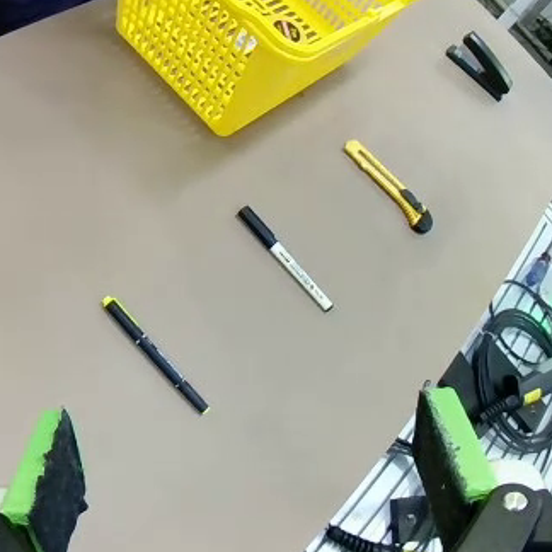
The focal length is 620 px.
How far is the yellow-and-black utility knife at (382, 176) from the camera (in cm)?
75.5
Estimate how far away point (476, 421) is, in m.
0.767
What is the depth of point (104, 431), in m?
0.490
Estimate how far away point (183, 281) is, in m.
0.580
